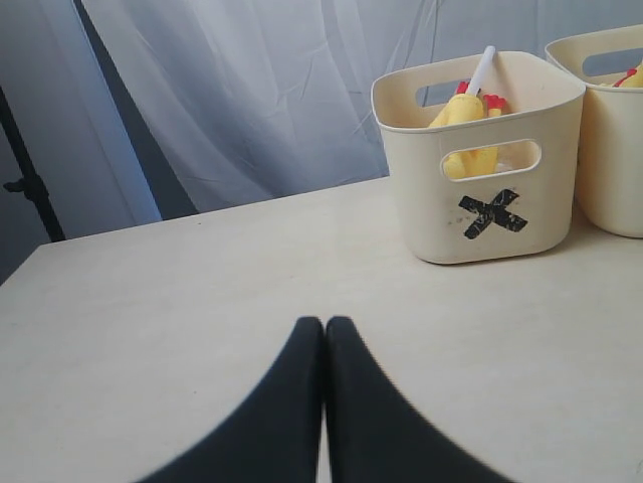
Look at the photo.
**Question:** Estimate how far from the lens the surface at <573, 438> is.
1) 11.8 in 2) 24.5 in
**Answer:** 1

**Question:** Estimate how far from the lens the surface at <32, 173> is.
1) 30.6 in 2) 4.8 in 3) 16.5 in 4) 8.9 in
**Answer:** 1

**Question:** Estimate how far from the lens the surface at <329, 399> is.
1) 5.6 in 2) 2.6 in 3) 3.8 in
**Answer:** 3

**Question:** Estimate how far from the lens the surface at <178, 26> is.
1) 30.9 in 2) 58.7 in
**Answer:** 1

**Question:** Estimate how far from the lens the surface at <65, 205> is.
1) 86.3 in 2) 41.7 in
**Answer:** 2

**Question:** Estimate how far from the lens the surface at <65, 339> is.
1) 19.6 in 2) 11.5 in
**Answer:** 1

